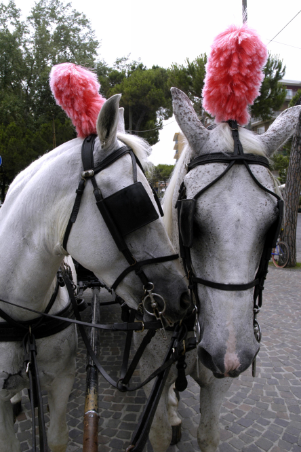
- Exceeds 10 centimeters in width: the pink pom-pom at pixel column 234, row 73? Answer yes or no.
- Yes
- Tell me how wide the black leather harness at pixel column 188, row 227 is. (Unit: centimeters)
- 26.5 centimeters wide.
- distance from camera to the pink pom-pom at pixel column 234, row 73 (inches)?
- It's about 38.1 inches away.
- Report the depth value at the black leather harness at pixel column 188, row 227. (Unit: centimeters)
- Roughly 86.4 centimeters from the viewpoint.
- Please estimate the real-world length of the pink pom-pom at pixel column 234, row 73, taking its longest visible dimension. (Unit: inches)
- Somewhere around 11.0 inches.
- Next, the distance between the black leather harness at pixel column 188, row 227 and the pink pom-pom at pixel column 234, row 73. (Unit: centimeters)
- My estimate is 46.3 centimeters.
